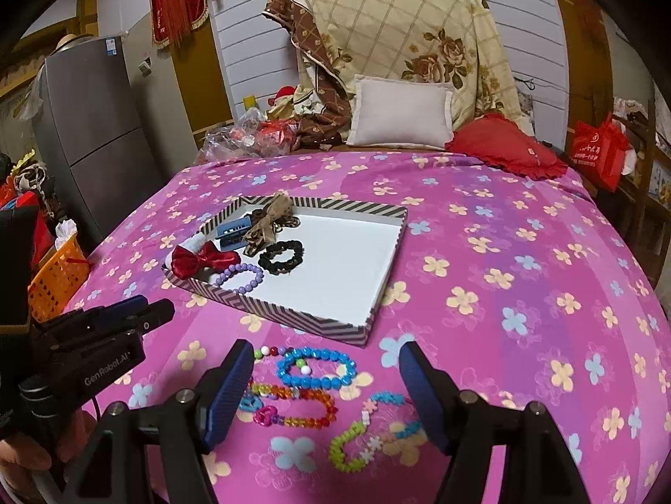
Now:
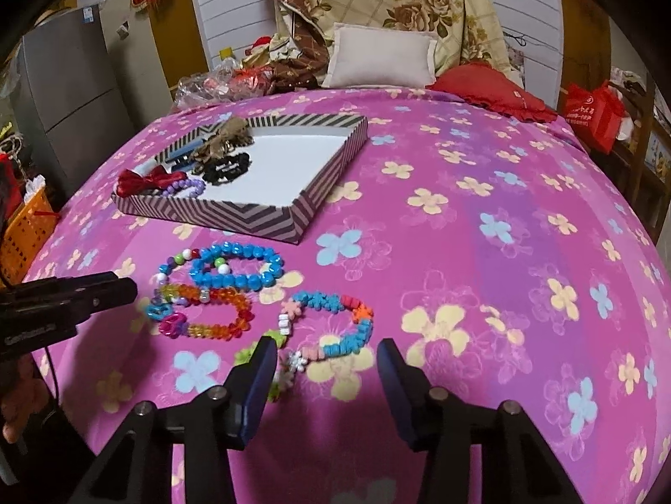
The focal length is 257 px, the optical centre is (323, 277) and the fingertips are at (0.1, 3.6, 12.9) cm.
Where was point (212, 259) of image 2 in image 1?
[294, 360]
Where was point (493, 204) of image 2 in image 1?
[514, 296]
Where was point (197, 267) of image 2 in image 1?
[283, 368]
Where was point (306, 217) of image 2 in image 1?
[370, 324]
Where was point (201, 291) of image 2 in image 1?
[292, 392]
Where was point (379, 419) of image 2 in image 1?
[431, 475]
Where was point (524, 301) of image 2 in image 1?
[531, 383]
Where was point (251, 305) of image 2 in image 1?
[334, 401]
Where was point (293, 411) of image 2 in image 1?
[373, 475]
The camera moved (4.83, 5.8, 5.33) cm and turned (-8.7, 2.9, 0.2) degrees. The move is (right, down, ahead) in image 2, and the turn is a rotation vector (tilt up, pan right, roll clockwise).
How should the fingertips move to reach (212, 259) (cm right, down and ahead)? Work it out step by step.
In image 1: (294, 360)
Lens distortion: too large to triangulate
Depth ≈ 19.2 cm
Right of the camera ≈ -8.9 cm
Down from the camera ≈ -1.4 cm
From the fingertips = (right, down, depth) - fingertips = (-8.9, -1.4, 19.2) - (0.1, 3.6, 12.9) = (-9.0, -5.0, 6.3) cm
Between the fingers? no
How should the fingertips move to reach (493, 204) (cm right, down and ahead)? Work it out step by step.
In image 1: (514, 296)
Lens distortion: too large to triangulate
Depth ≈ 21.3 cm
Right of the camera ≈ 17.3 cm
Down from the camera ≈ -7.4 cm
From the fingertips = (right, down, depth) - fingertips = (17.3, -7.4, 21.3) - (0.1, 3.6, 12.9) = (17.2, -11.0, 8.4) cm
Between the fingers? no
